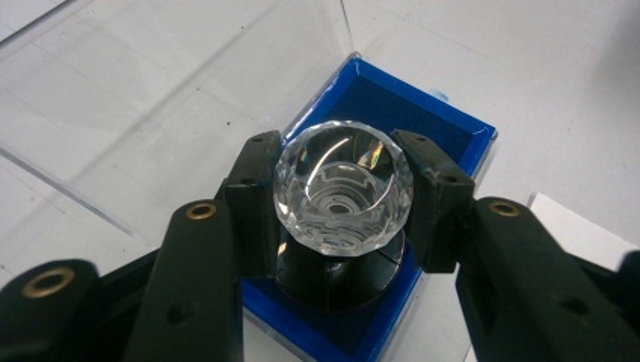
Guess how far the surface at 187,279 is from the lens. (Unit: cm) 6 cm
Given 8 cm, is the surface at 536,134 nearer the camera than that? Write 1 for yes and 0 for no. 0
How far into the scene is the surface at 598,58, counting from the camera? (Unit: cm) 21 cm
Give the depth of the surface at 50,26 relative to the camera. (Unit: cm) 20 cm
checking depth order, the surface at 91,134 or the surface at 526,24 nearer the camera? The surface at 91,134
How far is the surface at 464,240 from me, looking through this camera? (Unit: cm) 8 cm
